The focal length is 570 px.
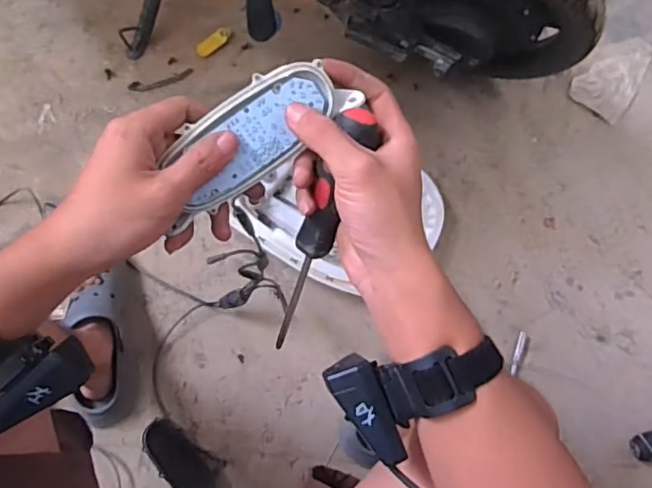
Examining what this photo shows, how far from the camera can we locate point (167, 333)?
844mm

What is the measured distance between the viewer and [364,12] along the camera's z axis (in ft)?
2.755

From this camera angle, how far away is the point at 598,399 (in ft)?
2.891

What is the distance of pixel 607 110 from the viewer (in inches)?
41.53

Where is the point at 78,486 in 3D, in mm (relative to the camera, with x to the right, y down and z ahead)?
(-218, 213, 482)

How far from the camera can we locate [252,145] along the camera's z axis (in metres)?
0.357

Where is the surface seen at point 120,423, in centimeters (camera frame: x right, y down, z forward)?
(-29.4, 25.6, 78.6)

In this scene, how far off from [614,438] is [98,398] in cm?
74.8

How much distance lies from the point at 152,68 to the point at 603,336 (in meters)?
0.884

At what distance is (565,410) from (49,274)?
798mm

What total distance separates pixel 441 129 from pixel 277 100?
70.0 centimetres

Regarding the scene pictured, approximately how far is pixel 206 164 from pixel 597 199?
0.843 meters

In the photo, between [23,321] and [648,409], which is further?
[648,409]

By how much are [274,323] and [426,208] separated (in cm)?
30.4

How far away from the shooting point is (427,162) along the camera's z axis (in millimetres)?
985

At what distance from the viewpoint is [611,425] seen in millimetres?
871

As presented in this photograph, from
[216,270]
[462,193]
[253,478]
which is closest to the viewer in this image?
[253,478]

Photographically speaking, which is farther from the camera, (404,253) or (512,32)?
(512,32)

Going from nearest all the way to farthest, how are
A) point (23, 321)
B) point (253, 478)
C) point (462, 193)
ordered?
point (23, 321) → point (253, 478) → point (462, 193)

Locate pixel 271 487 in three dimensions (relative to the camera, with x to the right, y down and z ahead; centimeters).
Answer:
(-7.8, 34.2, 79.0)

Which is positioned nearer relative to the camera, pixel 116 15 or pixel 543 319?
pixel 543 319

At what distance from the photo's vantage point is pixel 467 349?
0.342 m

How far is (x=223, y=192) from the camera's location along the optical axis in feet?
1.191
